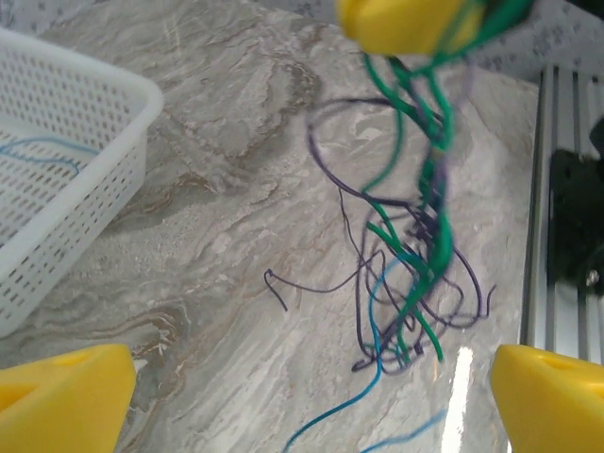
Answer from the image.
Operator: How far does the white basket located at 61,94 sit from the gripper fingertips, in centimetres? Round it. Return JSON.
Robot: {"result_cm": 40}
